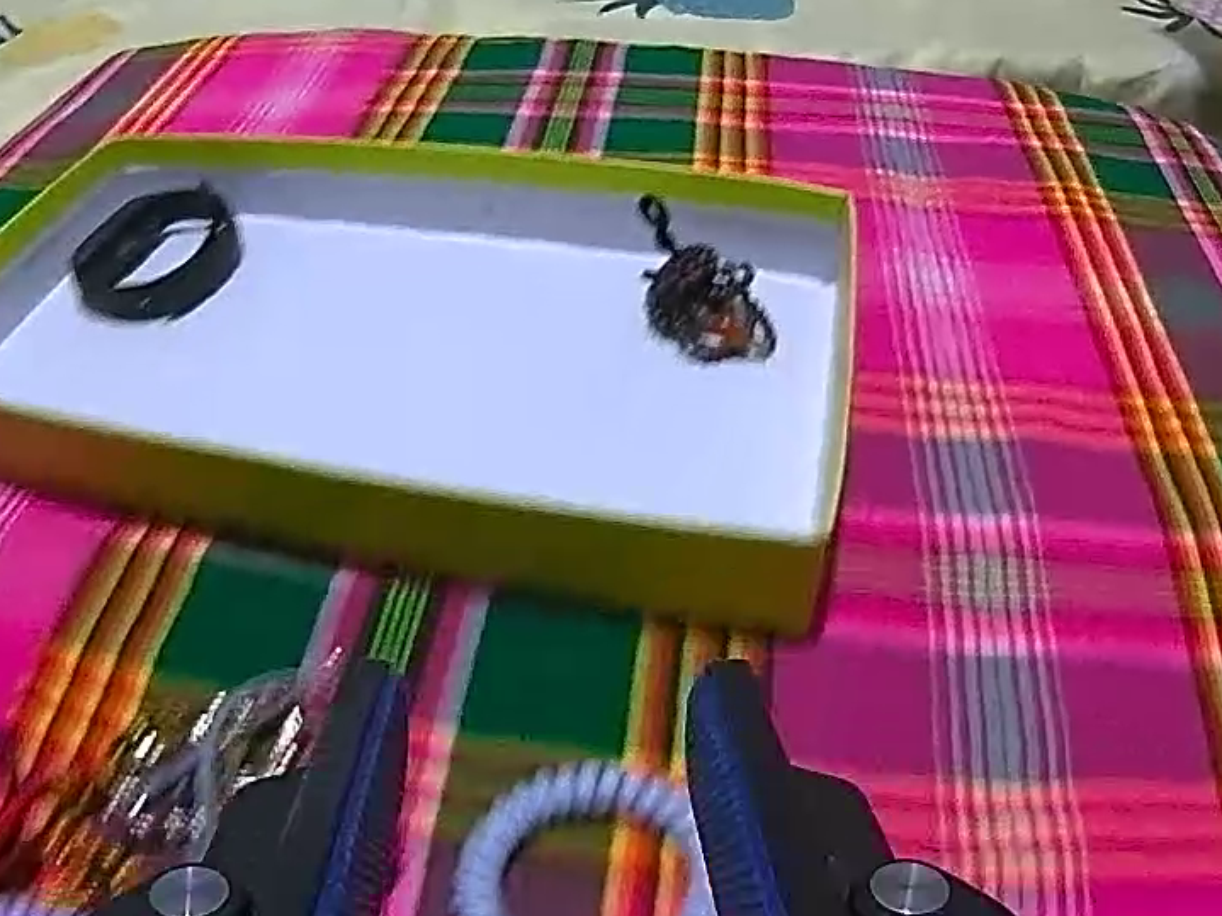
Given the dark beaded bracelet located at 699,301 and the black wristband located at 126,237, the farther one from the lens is the black wristband.
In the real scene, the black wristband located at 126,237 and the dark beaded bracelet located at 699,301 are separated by 20.6 centimetres, point to point.
